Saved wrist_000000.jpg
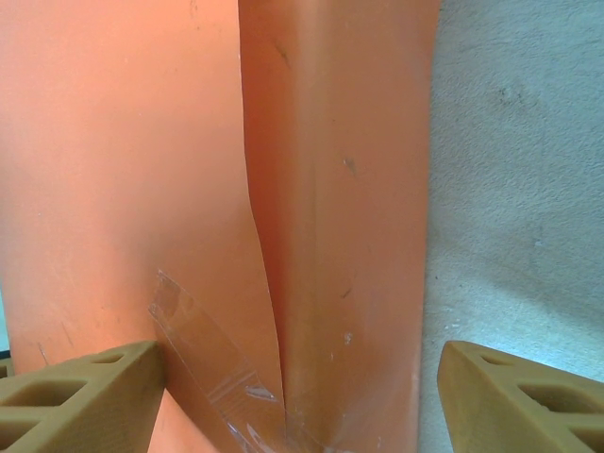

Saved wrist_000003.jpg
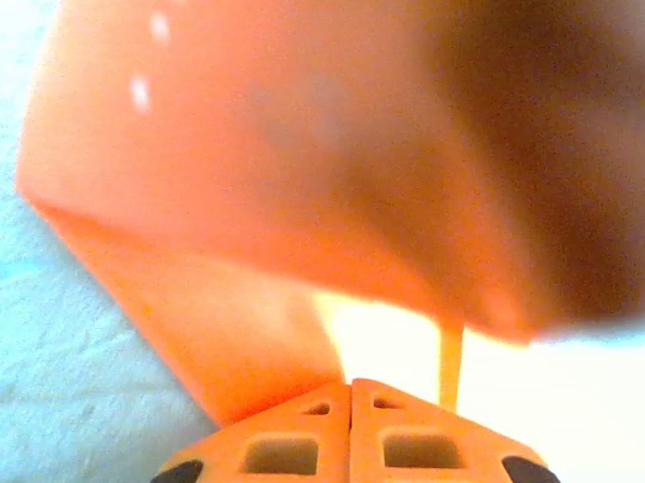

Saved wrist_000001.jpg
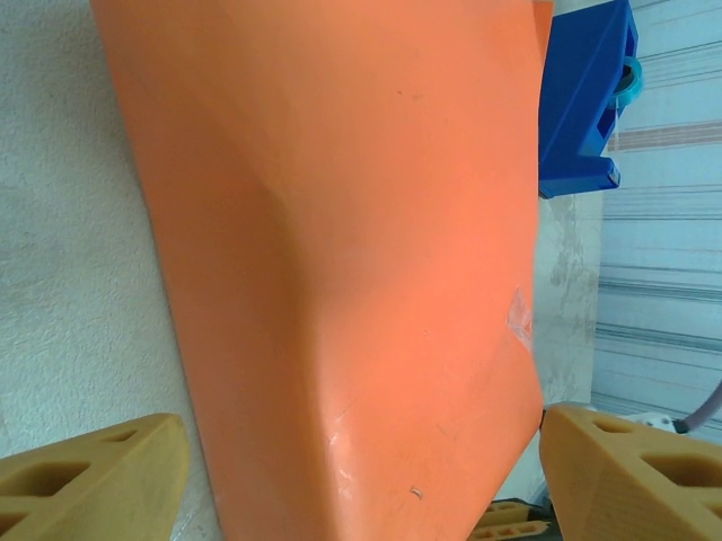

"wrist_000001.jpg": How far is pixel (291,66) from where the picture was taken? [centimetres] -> 9.6 cm
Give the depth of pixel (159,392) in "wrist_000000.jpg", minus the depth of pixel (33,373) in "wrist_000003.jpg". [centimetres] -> 2.2 cm
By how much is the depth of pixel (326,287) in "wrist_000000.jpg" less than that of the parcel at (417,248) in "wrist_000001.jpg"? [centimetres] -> 7.0 cm
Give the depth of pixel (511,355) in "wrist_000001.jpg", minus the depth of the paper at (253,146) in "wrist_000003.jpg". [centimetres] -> 11.3 cm
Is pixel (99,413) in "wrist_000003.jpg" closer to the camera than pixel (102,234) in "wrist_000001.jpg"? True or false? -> true
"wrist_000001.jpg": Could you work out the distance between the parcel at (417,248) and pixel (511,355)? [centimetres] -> 9.1 cm
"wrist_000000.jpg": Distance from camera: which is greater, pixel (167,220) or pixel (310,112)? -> pixel (167,220)
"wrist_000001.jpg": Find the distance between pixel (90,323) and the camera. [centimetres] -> 13.3 cm
